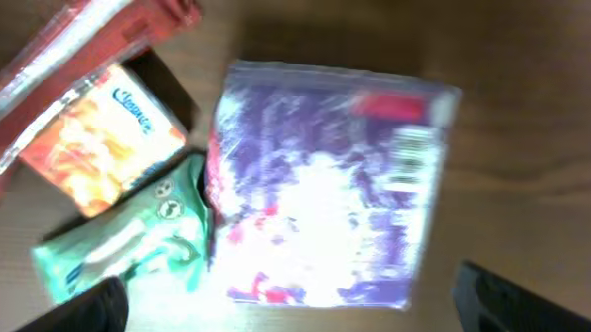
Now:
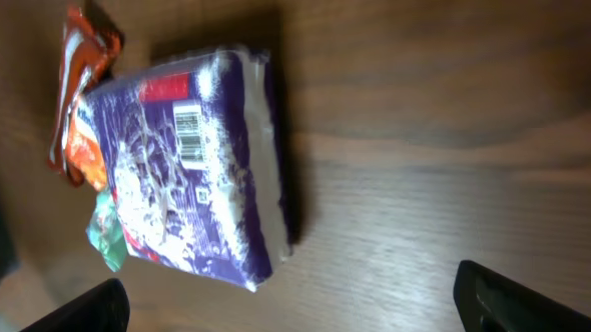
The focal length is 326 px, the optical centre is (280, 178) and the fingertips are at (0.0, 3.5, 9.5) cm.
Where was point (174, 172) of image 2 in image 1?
[377, 193]
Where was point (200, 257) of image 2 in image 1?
[361, 284]
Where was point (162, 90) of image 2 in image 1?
[388, 108]
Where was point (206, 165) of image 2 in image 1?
[417, 188]
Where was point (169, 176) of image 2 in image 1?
[374, 198]
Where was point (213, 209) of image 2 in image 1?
[407, 231]
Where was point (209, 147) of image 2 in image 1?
[425, 171]
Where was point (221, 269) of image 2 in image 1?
[381, 293]
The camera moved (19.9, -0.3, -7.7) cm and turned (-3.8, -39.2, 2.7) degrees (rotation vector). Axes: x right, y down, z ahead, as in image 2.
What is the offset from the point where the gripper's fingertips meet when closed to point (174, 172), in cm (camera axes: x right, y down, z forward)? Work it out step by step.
Same point in image 1: (377, 193)
Lens distortion: small
Corrected for the turn = (377, 193) rotated by (3.8, 39.2, -2.7) degrees = (760, 157)
Shift in x = 760 - 174 = 586 px
Pixels from centre = 760 - 280 = 480 px
Depth = (focal length * move right - pixels from centre * move ahead) / shift = (326 * 19.9 - 480 * (-7.7)) / 586 = (6487.4 - (-3696)) / 586 = 10183.4 / 586 = 17.4 cm
Right of the camera = (x - centre x) * depth / focal length = (174 - 280) * 17.4 / 326 = -5.7 cm
Down from the camera = (y - centre y) * depth / focal length = (172 - 178) * 17.4 / 326 = -0.3 cm
Offset = (right, down, depth) - fingertips = (-5.7, -0.3, 17.4) - (0.0, 3.5, 9.5) = (-5.7, -3.8, 7.9) cm
Between the fingers? no
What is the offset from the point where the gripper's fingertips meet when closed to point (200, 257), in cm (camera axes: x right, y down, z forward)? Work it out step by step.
Same point in image 1: (361, 284)
Lens distortion: small
Corrected for the turn = (361, 284) rotated by (3.8, 39.2, -2.7) degrees = (716, 303)
Shift in x = 716 - 200 = 516 px
Pixels from centre = 716 - 280 = 436 px
Depth = (focal length * move right - pixels from centre * move ahead) / shift = (326 * 19.9 - 436 * (-7.7)) / 516 = (6487.4 - (-3357.2)) / 516 = 9844.6 / 516 = 19.1 cm
Right of the camera = (x - centre x) * depth / focal length = (200 - 280) * 19.1 / 326 = -4.7 cm
Down from the camera = (y - centre y) * depth / focal length = (257 - 178) * 19.1 / 326 = 4.6 cm
Offset = (right, down, depth) - fingertips = (-4.7, 4.6, 19.1) - (0.0, 3.5, 9.5) = (-4.7, 1.1, 9.6) cm
Between the fingers? no
